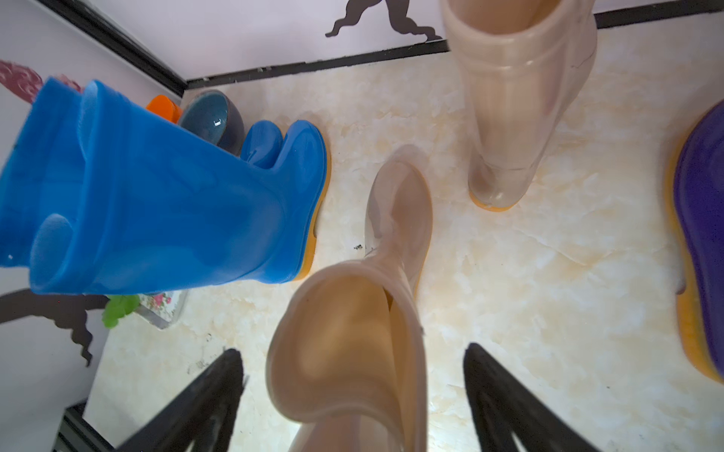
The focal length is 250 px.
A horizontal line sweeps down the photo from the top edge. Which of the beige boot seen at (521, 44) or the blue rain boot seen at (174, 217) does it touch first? The beige boot
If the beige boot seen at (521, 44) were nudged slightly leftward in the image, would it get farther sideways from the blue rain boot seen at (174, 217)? No
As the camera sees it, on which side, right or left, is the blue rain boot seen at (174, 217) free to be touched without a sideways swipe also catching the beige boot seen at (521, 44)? Left
